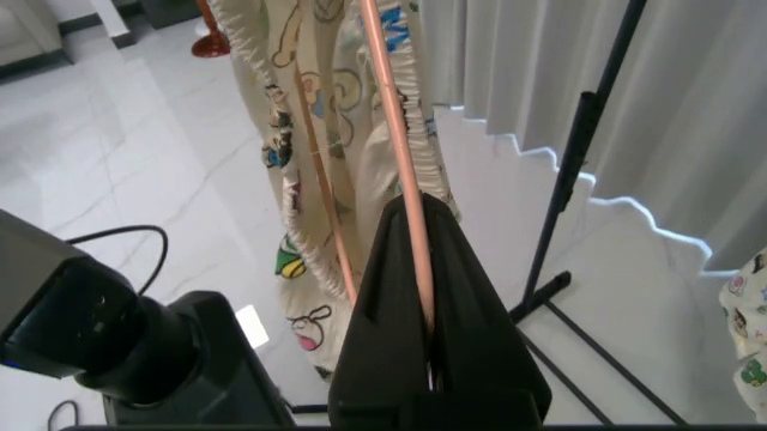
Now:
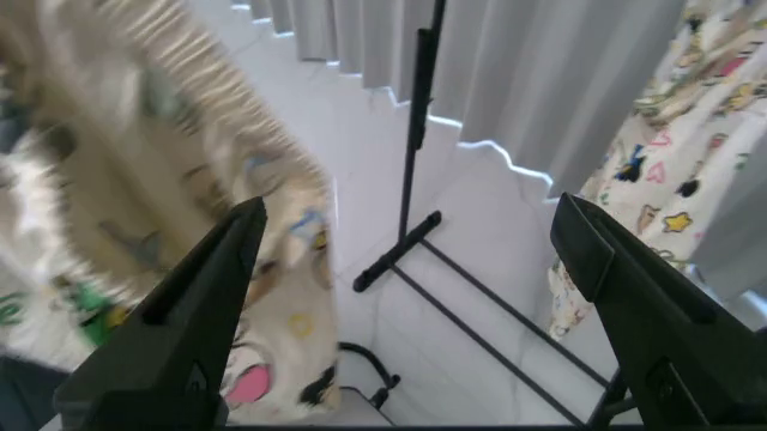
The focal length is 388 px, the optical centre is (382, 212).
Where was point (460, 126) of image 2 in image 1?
[594, 180]
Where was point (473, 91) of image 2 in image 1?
[615, 145]
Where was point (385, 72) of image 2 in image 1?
[511, 120]
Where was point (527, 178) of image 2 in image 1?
[677, 244]
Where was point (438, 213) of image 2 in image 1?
[567, 274]
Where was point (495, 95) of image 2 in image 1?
[642, 149]
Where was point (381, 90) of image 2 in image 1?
[505, 137]
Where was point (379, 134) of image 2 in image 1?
[502, 184]
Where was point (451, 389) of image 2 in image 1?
out of view
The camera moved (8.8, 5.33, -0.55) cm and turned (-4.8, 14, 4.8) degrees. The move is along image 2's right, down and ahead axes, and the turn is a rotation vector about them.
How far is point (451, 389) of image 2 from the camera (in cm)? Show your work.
Same point in image 1: out of view, so can't triangulate
Estimated depth ≈ 101.6 cm
